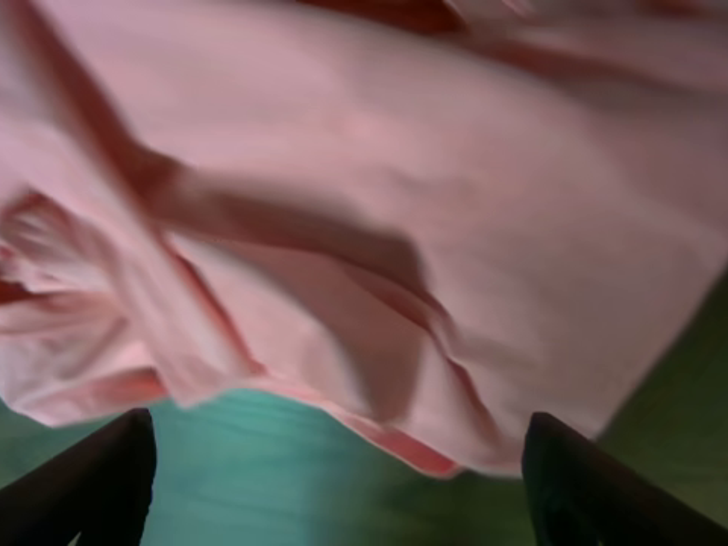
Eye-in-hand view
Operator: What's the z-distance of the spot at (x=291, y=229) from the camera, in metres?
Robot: Judging by eye, the spot at (x=291, y=229) is 0.206m from the camera.
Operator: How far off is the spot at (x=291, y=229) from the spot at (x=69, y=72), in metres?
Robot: Taking depth into account, the spot at (x=69, y=72) and the spot at (x=291, y=229) are 0.100m apart.
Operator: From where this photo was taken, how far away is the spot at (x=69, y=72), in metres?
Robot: The spot at (x=69, y=72) is at a depth of 0.171m.
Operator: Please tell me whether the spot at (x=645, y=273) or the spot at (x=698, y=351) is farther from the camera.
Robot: For the spot at (x=645, y=273) versus the spot at (x=698, y=351), the deeper object is the spot at (x=698, y=351).
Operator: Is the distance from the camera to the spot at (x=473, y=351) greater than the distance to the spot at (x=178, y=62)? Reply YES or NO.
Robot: YES.
